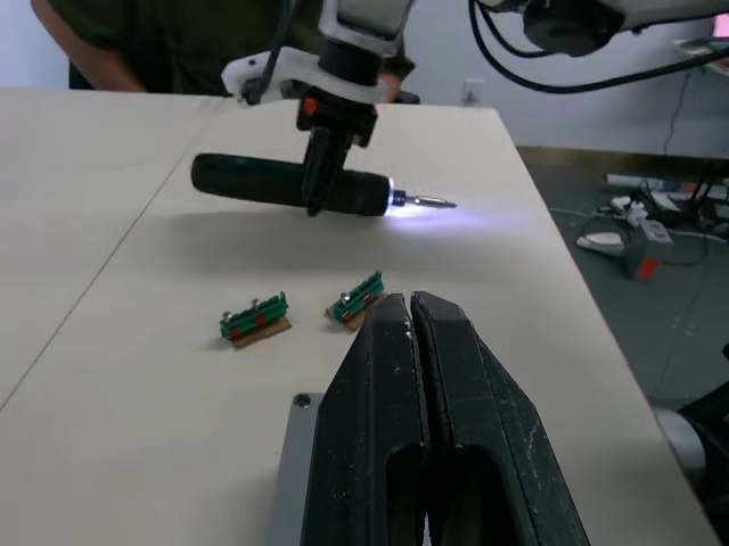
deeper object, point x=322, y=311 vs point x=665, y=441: point x=322, y=311
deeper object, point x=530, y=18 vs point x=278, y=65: point x=278, y=65
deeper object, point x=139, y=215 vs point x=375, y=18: point x=139, y=215
